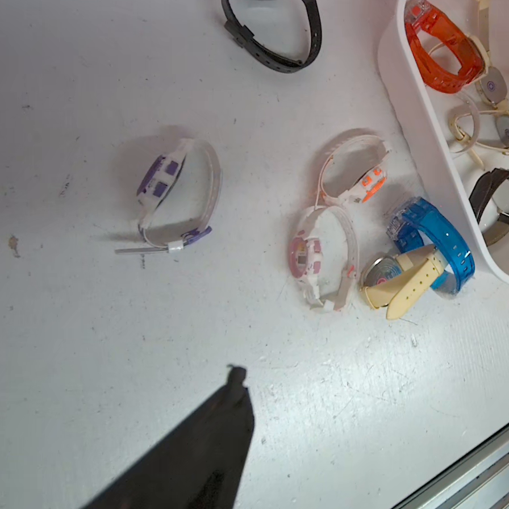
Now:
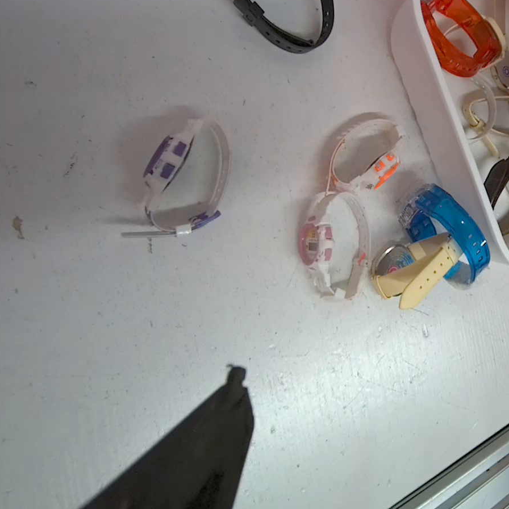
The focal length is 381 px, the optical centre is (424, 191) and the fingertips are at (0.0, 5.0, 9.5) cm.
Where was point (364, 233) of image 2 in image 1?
[353, 246]
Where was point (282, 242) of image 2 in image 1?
[272, 256]
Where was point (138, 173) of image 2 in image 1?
[131, 192]
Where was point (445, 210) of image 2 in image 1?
[430, 222]
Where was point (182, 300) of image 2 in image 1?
[174, 314]
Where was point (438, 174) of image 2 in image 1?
[425, 186]
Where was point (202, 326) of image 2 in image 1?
[194, 340]
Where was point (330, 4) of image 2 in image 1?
[318, 26]
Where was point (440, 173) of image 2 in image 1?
[427, 186]
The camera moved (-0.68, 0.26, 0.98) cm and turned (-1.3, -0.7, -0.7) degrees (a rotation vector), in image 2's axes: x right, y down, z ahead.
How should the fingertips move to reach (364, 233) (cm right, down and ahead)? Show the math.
Match in image 1: (353, 246)
Lens distortion: small
Corrected for the turn = (353, 246) rotated by (1.3, 0.7, 0.7) degrees = (357, 236)
Disparity in x = 357 − 364 = -7 px, too small to triangulate
Depth by eye ≈ 28.4 cm
Right of the camera ≈ -4.5 cm
Down from the camera ≈ 2.9 cm
Offset = (right, down, depth) − fingertips = (-4.5, 2.9, 28.4) − (0.0, 5.0, 9.5) = (-4.5, -2.1, 18.9) cm
Between the fingers? no
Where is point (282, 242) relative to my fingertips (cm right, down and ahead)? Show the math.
Match in image 1: (272, 256)
Lens distortion: small
Corrected for the turn = (272, 256) rotated by (1.3, 0.7, 0.7) degrees = (277, 245)
Disparity in x = 277 − 282 = -5 px, too small to triangulate
Depth by eye ≈ 26.0 cm
Right of the camera ≈ -9.7 cm
Down from the camera ≈ 3.2 cm
Offset = (right, down, depth) − fingertips = (-9.7, 3.2, 26.0) − (0.0, 5.0, 9.5) = (-9.7, -1.8, 16.5) cm
Between the fingers? no
